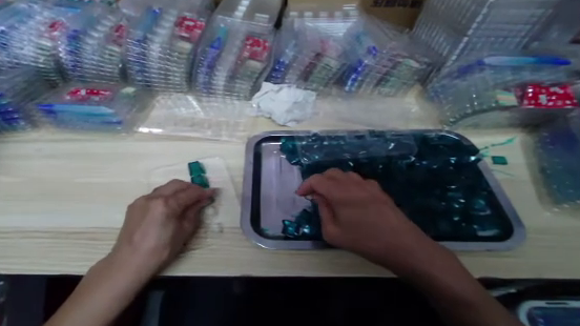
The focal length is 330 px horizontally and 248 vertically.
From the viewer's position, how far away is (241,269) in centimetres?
38.1

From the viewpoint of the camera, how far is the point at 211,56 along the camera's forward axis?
0.443 meters

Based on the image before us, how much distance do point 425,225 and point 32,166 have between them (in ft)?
1.716

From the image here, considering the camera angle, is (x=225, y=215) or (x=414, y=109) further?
(x=414, y=109)

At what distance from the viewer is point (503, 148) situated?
50.5 cm

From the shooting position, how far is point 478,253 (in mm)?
401

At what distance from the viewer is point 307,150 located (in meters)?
0.435

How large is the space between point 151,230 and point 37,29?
50.8 centimetres

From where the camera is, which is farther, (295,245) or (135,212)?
(295,245)

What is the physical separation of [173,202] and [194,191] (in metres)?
0.041

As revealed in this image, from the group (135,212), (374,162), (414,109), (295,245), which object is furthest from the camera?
(414,109)

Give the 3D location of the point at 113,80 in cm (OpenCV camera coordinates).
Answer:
(-30.5, -18.6, 52.7)

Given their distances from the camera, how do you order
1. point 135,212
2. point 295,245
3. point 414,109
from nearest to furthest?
point 135,212 → point 295,245 → point 414,109

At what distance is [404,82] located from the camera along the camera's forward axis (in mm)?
525

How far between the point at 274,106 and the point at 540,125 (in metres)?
0.384

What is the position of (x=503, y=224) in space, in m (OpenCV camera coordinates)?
(0.238, 0.087, 0.424)

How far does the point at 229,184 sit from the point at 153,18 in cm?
34.7

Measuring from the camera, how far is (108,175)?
449 millimetres

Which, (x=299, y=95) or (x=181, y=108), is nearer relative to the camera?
(x=299, y=95)

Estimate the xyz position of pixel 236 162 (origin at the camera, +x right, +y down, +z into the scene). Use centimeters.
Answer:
(-7.6, -0.1, 46.6)

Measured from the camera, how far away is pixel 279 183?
0.455 meters

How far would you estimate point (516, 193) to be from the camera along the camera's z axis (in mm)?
459

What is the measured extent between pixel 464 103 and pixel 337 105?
165 mm
